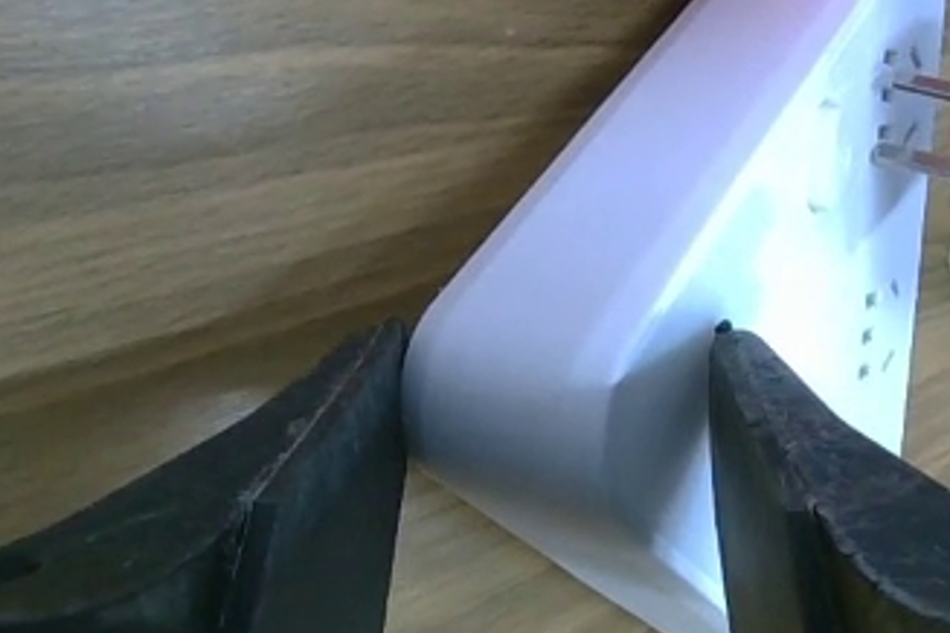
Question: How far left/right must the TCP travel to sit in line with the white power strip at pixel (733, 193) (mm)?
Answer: Should be 23 millimeters right.

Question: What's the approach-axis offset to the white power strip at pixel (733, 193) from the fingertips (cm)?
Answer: Around 1.5 centimeters to go.

